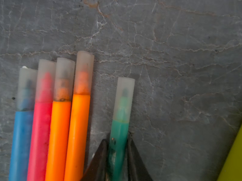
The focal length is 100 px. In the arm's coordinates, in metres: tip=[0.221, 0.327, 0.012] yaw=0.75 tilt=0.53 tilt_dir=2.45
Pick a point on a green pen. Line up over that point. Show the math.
Green pen: pixel (120, 129)
Going straight down, the gripper lands at: (115, 145)
Gap right in the image: about 0.005 m
Gap up in the image: about 0.017 m
Image right, in the arm's axes = (cos(yaw), sin(yaw)) = (cos(0.75), sin(0.75)) = (0.732, 0.682)
Image up, in the arm's axes = (-sin(yaw), cos(yaw)) = (-0.682, 0.732)
Move = gap right * image right + gap up * image up = 0.005 * (0.732, 0.682) + 0.017 * (-0.682, 0.732) = (-0.008, 0.016) m
Target = tip + move = (0.221, 0.327) + (-0.008, 0.016) = (0.213, 0.343) m
Length of the move = sqrt((-0.008)^2 + 0.016^2) = 0.018 m
Already lined up (within 0.02 m)? 0.018 < 0.02, so yes
